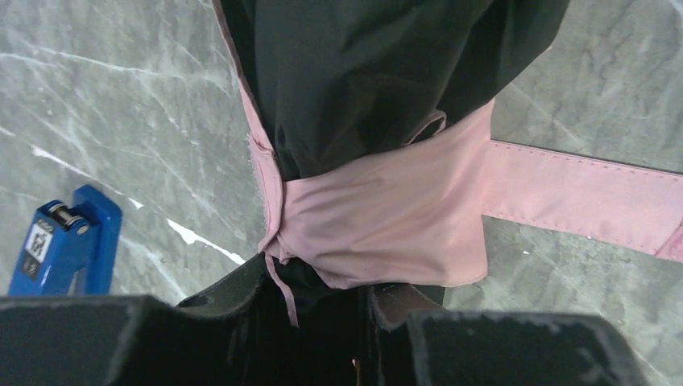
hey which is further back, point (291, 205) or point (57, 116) point (57, 116)
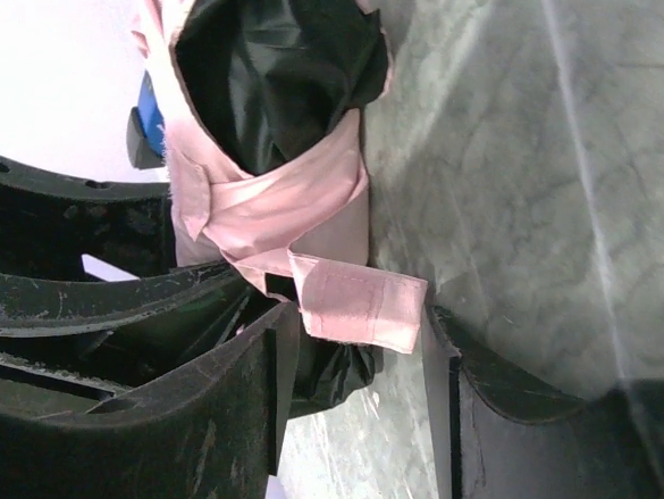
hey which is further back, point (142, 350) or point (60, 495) point (142, 350)
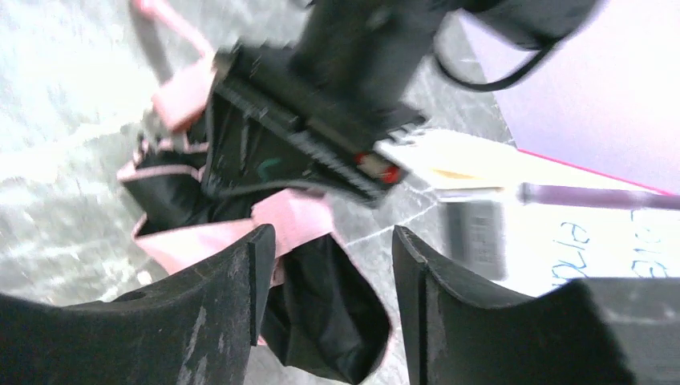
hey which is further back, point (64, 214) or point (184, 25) point (184, 25)
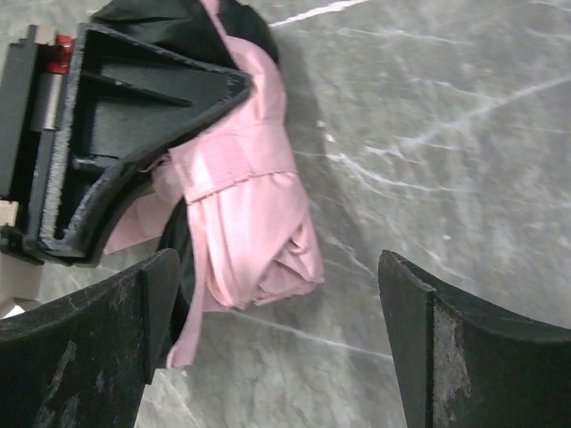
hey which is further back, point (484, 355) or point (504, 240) point (504, 240)
